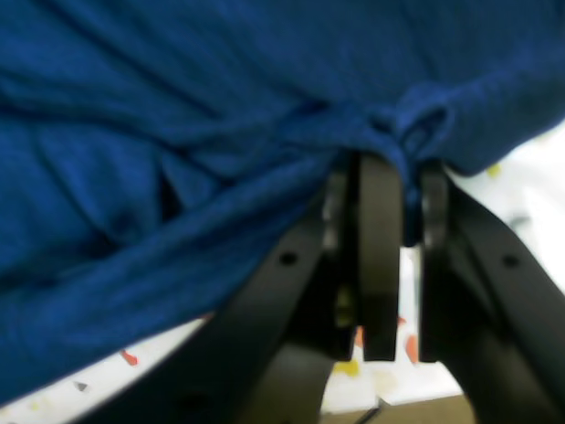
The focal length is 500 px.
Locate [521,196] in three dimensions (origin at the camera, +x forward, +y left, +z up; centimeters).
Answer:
(15.6, -8.0, 0.6)

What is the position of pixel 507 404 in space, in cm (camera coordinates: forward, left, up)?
(6.5, -3.1, -2.7)

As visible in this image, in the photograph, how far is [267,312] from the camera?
2.94 inches

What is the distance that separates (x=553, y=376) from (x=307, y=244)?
4.7cm

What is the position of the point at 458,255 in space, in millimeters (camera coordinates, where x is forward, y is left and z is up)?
(83, -31, -8)

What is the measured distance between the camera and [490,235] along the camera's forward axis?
83mm

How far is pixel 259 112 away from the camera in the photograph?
155 millimetres

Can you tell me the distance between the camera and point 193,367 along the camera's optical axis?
66mm

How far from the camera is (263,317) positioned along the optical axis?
2.89 inches

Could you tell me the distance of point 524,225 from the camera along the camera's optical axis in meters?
0.16

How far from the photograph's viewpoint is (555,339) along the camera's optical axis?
6.0 centimetres

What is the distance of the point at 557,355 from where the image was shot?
2.25 inches

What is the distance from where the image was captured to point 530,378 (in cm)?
5.7
